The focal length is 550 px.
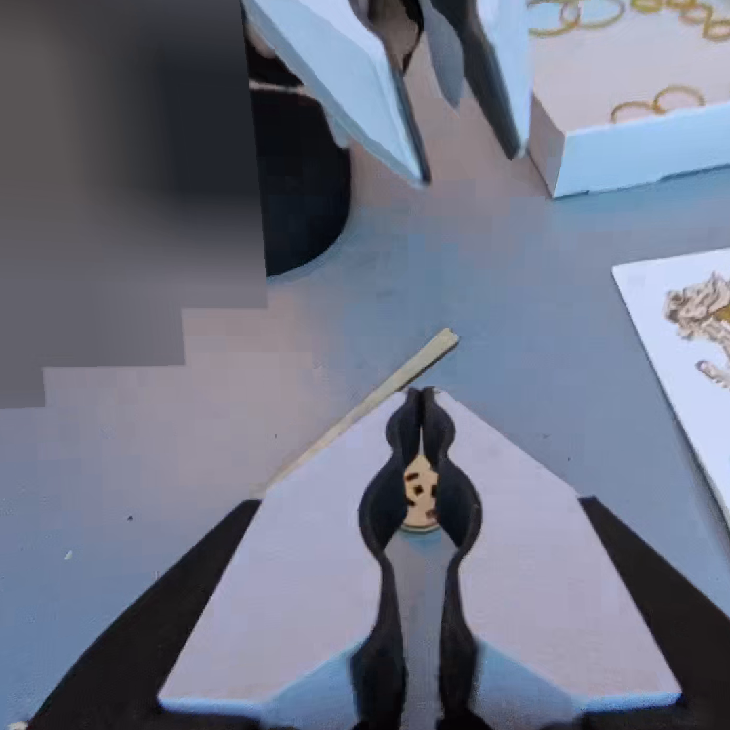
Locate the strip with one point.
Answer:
(411, 367)

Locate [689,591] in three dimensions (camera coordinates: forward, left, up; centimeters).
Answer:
(6.9, -4.6, -3.2)

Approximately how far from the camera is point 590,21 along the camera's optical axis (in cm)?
36.3

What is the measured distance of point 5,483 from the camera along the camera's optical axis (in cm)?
22.0

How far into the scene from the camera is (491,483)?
0.095 metres

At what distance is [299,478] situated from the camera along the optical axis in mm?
100

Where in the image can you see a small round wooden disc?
[420,494]

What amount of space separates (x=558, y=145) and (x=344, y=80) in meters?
0.156

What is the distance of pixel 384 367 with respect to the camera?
0.230 meters

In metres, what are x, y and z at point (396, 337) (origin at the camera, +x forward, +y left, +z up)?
(0.238, -0.015, 0.010)

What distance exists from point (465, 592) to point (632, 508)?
0.443 feet

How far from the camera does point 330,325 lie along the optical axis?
24.7 cm

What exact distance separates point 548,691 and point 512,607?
0.042ft

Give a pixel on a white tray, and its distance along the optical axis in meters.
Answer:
(714, 142), 0.260 meters

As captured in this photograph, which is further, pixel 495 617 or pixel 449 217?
pixel 449 217

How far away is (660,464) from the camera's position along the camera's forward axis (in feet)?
0.614

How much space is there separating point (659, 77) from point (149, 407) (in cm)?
32.7

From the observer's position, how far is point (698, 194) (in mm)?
265
